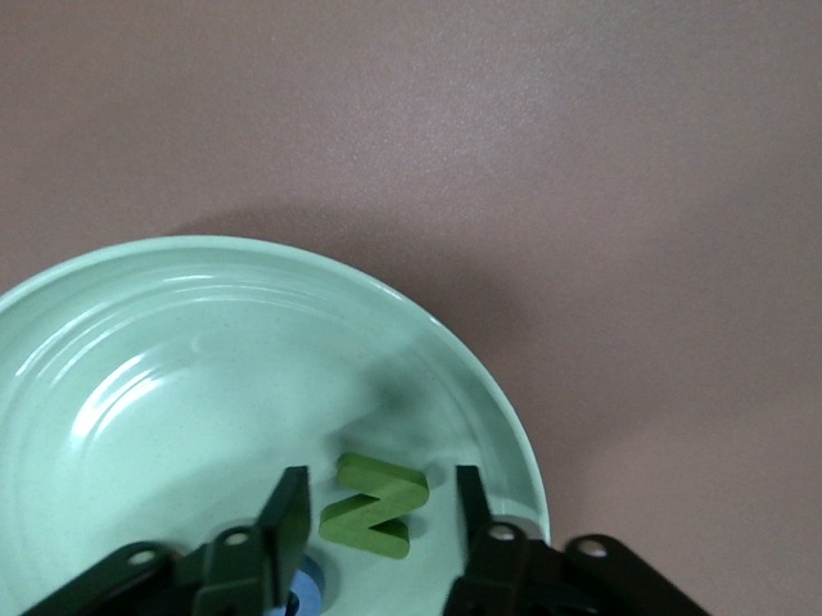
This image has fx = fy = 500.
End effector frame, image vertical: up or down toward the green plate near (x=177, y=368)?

Up

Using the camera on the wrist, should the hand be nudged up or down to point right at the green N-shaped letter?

Down

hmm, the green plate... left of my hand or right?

Left

